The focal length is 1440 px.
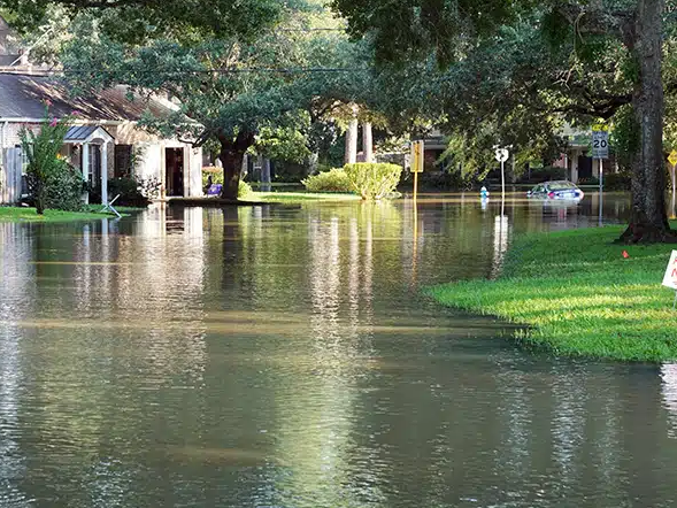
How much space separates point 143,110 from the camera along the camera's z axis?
6028cm

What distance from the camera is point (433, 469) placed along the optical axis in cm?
842

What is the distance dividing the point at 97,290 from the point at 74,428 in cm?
984

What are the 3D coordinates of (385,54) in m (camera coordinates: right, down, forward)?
(0.88, -3.73, 26.94)

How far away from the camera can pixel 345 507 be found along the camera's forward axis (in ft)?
24.7

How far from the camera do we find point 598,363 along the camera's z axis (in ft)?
41.5

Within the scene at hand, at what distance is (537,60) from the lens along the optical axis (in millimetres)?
33800

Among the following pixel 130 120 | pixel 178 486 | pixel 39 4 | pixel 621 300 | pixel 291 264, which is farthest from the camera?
pixel 130 120

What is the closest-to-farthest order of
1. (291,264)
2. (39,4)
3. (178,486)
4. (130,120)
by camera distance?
(178,486) < (291,264) < (39,4) < (130,120)

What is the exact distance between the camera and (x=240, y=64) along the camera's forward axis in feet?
195

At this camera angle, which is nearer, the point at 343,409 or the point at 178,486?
the point at 178,486

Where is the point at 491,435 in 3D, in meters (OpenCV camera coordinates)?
(1.00, 1.19, 9.45)

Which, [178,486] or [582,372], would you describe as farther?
[582,372]

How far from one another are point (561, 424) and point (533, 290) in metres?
8.78

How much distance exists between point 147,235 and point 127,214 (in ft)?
44.6

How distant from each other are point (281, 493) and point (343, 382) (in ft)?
12.6

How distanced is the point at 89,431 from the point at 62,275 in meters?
12.5

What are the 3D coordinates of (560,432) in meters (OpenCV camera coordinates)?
(1.47, 1.18, 9.56)

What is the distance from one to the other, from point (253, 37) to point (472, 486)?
900 inches

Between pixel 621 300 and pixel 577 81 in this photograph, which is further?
pixel 577 81

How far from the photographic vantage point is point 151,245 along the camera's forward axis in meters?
29.4

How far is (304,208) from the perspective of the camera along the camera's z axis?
175 ft

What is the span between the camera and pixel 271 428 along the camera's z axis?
965 cm
